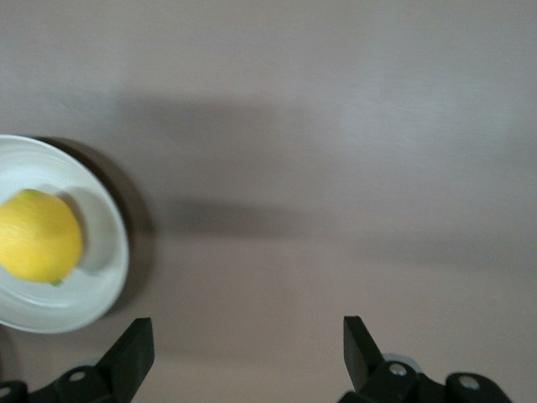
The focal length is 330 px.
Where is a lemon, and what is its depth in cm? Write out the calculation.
Location: (37, 237)
Edges: (41, 191), (41, 282)
Size in the image = 282 − 191 = 91 px
Physical size ≈ 8.1 cm
Distance = focal length × physical size ÷ size in the image = 330 × 8.1 ÷ 91 = 29.4 cm
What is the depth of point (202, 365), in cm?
36.1
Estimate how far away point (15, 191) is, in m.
0.311
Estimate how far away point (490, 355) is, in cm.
33.1
